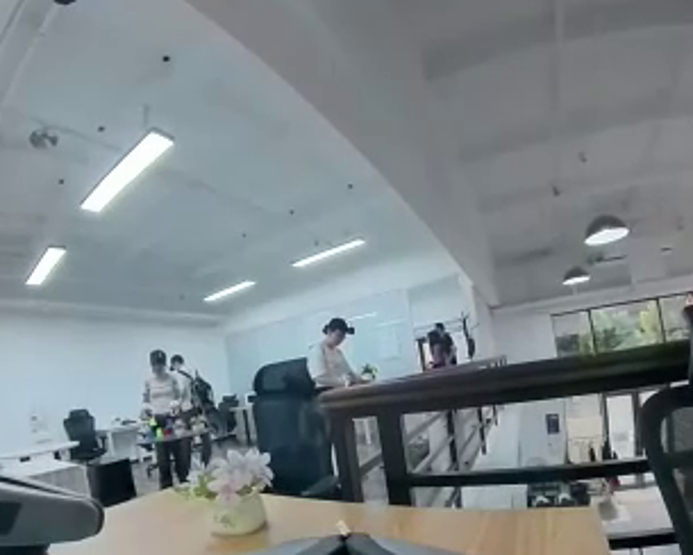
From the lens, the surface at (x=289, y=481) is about 1463 mm away.
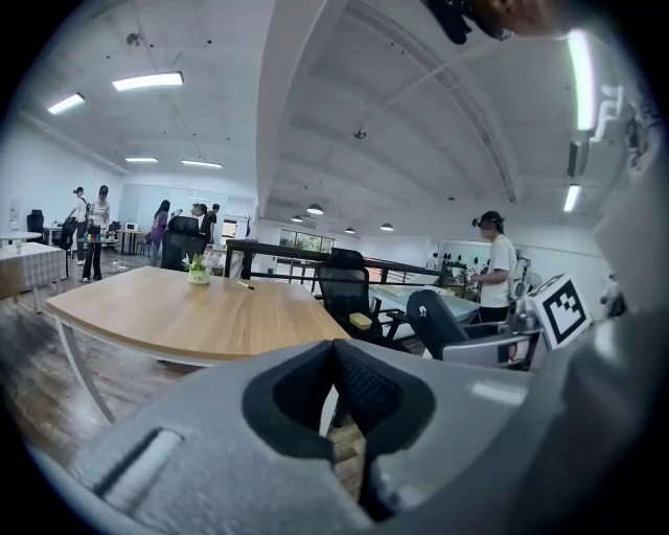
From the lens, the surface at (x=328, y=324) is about 616 mm away.
